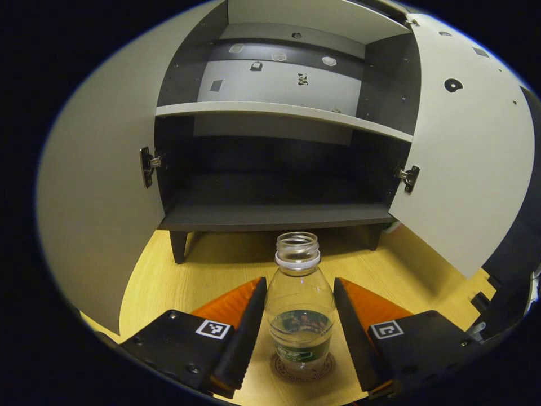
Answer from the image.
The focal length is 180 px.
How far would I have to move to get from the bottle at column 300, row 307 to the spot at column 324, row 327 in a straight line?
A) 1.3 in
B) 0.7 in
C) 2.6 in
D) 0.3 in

A

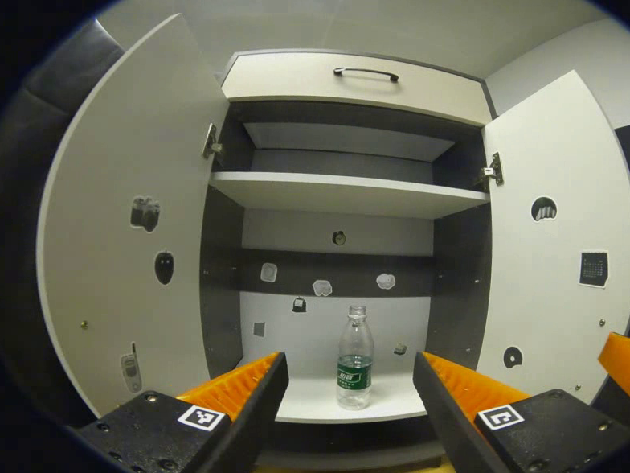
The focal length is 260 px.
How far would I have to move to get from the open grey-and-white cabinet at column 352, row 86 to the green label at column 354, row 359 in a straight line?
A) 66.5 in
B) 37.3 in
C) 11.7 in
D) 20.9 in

D

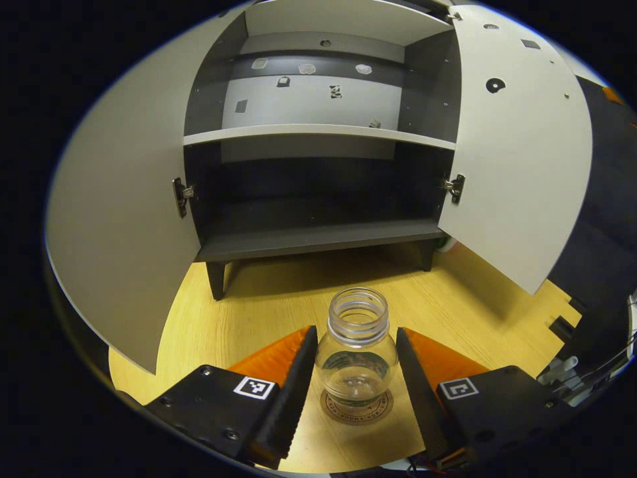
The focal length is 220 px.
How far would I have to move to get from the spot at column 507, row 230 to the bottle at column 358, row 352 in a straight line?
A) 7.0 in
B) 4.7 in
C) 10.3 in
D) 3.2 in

C

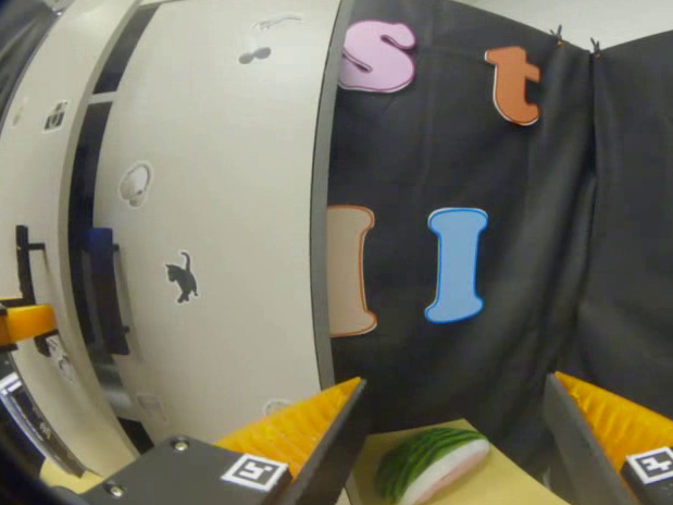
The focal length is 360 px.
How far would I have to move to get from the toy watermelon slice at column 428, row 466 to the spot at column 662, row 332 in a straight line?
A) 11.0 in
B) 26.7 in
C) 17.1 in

B

